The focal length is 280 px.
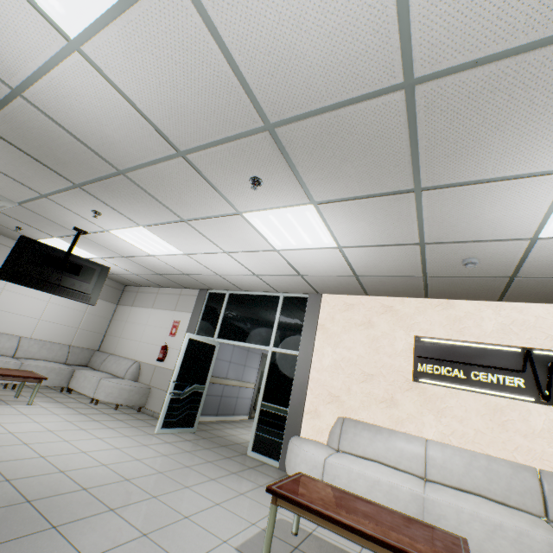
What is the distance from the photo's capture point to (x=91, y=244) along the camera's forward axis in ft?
19.6

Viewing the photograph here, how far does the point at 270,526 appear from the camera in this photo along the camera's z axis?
2.46 meters

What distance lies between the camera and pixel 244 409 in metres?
9.05

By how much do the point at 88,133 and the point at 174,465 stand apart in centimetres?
437

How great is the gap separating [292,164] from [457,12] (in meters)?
1.42

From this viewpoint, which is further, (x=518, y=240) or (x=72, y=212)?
(x=72, y=212)

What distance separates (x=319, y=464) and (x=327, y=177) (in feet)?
12.3

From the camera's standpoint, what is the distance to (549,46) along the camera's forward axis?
1392 millimetres

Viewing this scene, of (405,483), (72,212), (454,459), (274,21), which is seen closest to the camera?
(274,21)

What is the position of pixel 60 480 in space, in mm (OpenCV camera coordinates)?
(-2301, 2172, 2939)

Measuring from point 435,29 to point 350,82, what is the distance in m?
0.48

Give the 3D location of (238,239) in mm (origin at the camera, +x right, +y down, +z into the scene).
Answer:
(-572, -559, 4207)

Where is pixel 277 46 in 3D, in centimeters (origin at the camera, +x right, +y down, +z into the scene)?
(1, -136, 164)

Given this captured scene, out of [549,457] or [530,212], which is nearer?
[530,212]

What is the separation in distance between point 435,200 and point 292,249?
80.4 inches

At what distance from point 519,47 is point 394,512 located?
3.61m

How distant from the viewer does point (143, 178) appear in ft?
10.5

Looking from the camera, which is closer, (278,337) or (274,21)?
(274,21)

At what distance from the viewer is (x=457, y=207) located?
8.50 feet

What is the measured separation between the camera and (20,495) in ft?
8.35

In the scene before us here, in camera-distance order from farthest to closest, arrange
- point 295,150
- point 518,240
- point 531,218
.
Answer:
point 518,240 → point 531,218 → point 295,150

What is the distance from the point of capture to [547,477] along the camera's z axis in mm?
3314

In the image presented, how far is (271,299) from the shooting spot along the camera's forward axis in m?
6.48
